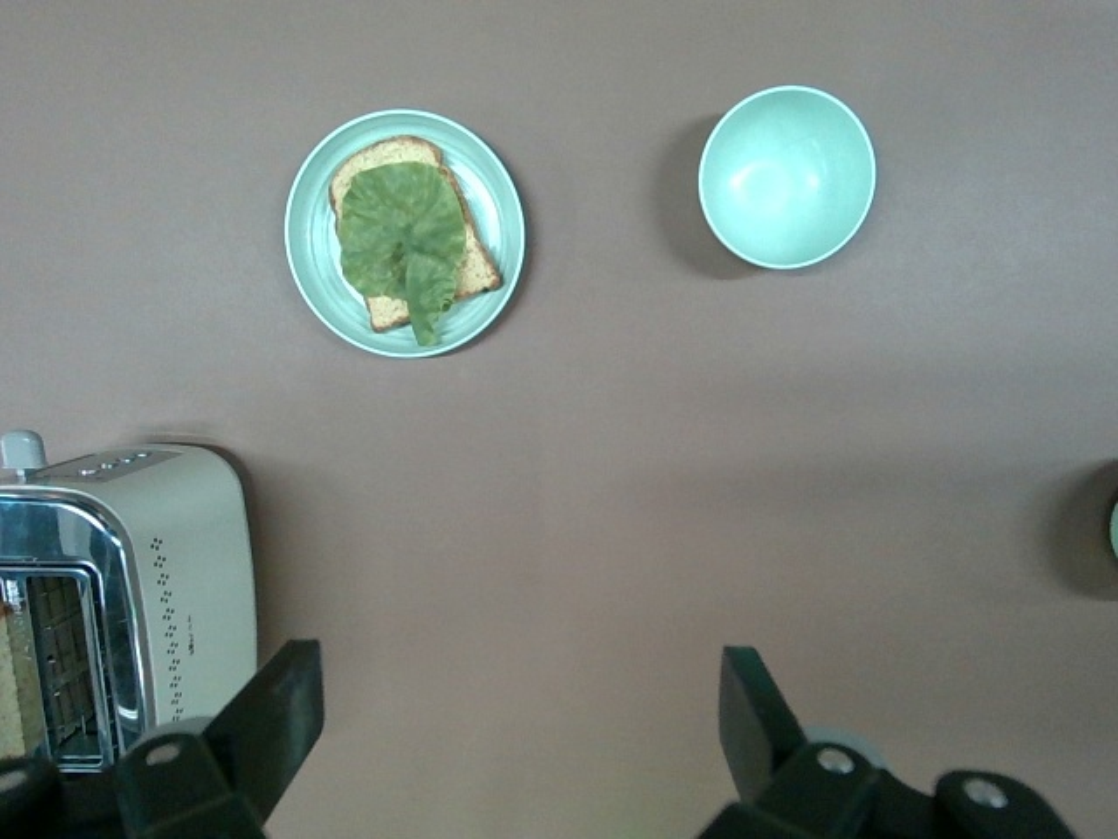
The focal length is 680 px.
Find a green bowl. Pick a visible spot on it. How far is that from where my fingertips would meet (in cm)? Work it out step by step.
Where the fingertips would meet: at (522, 683), depth ≈ 16.4 cm
Green bowl: at (786, 166), depth ≈ 55.5 cm
Forward = object depth - fingertip depth = 55.5 - 16.4 = 39.1 cm
Right of the fingertips ≈ 19.3 cm
Down from the fingertips ≈ -27.6 cm
Straight-line distance = √(forward² + right² + down²) = √(39.1² + 19.3² + (-27.6)²) = 51.6 cm
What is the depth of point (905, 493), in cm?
60.7
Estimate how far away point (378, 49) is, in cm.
55.6
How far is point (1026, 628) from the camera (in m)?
0.62
